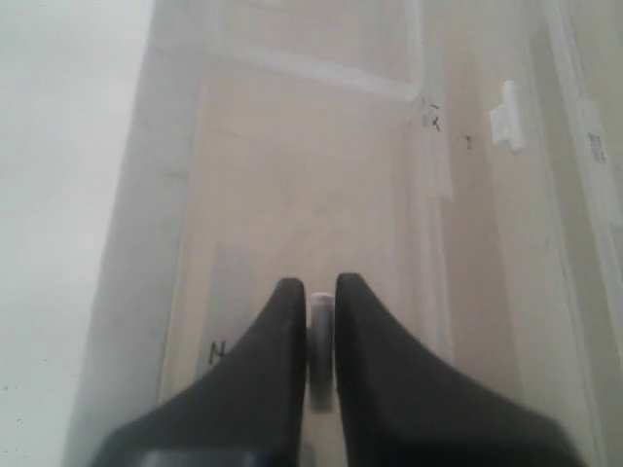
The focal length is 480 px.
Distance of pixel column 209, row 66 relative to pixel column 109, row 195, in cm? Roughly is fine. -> Straight line: 6 cm.
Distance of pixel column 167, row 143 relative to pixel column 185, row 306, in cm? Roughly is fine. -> Straight line: 5 cm.
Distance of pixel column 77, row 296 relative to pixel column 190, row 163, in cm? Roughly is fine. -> Straight line: 5 cm.
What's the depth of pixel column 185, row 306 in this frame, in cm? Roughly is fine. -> Approximately 14 cm.
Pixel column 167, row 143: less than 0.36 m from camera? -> Yes
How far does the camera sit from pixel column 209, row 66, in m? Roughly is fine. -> Looks like 0.16 m.
